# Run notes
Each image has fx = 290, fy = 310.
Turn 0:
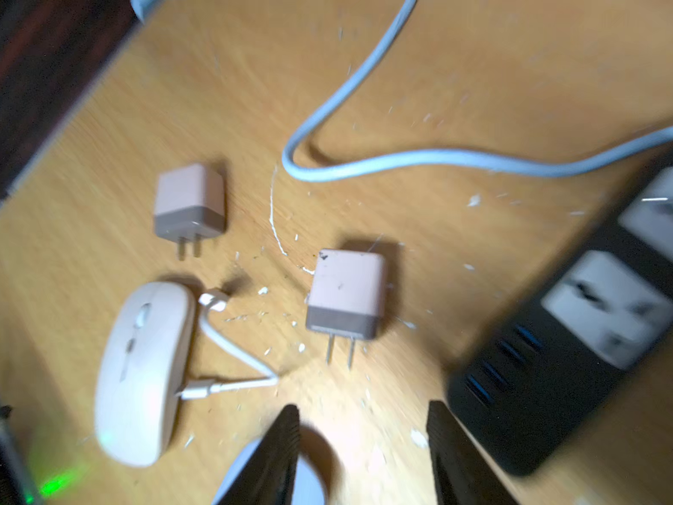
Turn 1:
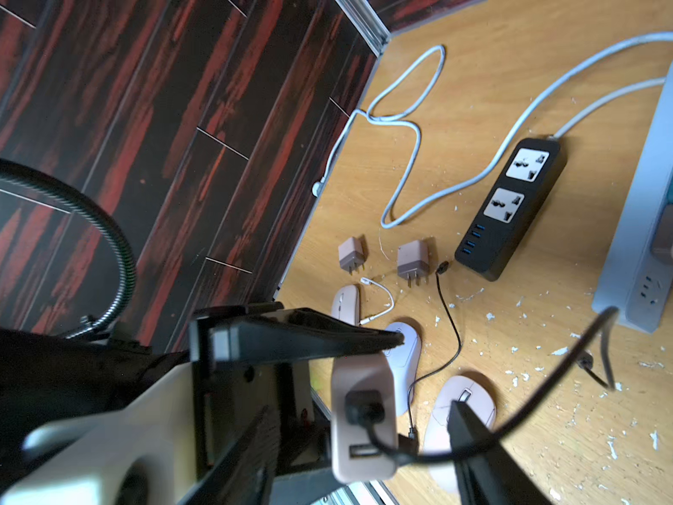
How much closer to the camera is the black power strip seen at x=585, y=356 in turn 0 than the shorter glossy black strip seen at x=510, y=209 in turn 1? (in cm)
20.6
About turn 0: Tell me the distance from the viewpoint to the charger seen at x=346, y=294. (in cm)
15.4
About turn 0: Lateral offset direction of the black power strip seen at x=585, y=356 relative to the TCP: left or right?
right
